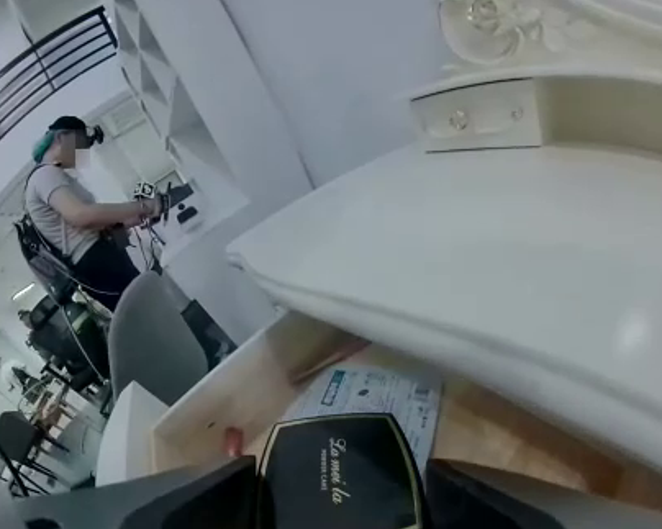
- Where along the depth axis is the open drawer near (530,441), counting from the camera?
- The z-distance from the camera to the open drawer near (530,441) is 117 mm.
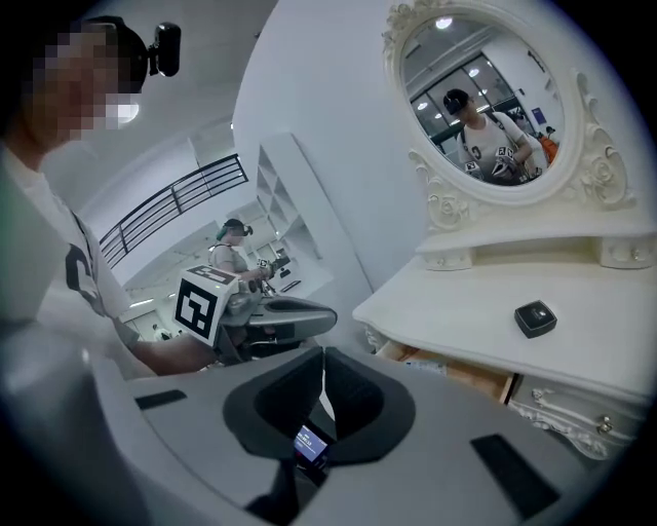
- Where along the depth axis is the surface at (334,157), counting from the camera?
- The z-distance from the camera to the surface at (334,157) is 809 mm.
